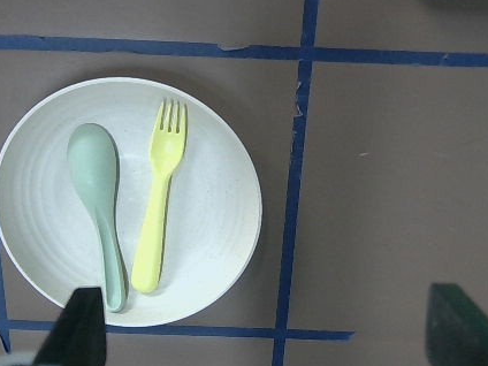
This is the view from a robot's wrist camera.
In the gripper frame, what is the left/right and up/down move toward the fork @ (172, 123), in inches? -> Move 2.2 in left and 0.9 in up.
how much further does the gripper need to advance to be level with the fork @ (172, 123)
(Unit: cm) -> Around 24.4 cm forward.
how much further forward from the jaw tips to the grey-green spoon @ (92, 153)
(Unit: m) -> Still 0.237 m.
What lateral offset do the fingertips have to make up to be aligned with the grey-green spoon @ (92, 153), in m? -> For the grey-green spoon @ (92, 153): 0.114 m left.
